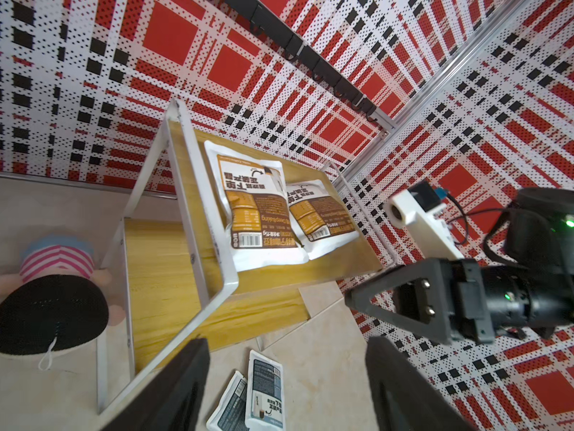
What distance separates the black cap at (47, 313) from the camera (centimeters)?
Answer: ~29.1 centimeters
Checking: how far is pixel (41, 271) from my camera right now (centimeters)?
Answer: ~33.1 centimeters
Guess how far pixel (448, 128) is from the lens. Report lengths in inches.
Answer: ~27.9 inches
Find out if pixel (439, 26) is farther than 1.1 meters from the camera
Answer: no
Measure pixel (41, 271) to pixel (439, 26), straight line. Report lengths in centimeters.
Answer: ~90.9 centimeters
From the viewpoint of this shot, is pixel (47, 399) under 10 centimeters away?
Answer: no
